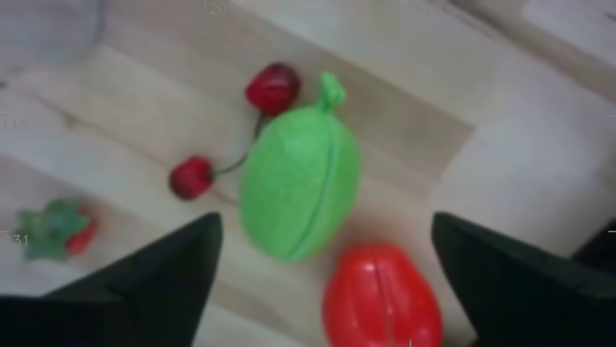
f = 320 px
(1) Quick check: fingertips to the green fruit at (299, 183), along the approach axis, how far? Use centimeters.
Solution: 1.0 cm
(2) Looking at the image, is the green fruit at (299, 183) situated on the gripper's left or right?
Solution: left
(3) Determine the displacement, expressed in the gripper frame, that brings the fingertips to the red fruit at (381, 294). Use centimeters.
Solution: right 2.3 cm, down 4.5 cm and forward 1.7 cm
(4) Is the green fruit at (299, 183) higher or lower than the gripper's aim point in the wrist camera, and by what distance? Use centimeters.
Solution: up 1.2 cm
